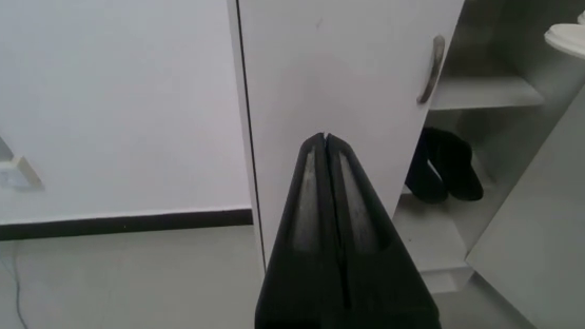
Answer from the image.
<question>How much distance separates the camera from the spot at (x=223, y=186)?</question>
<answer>1037 mm from the camera.</answer>
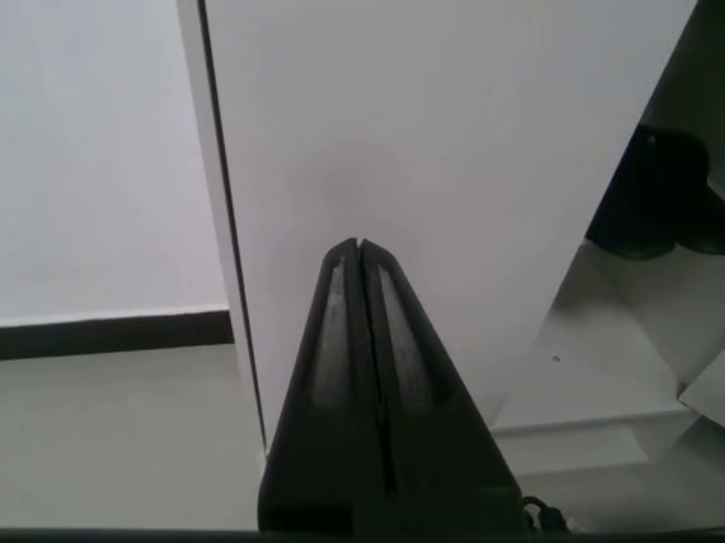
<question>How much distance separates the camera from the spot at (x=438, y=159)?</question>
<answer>309 mm from the camera.</answer>
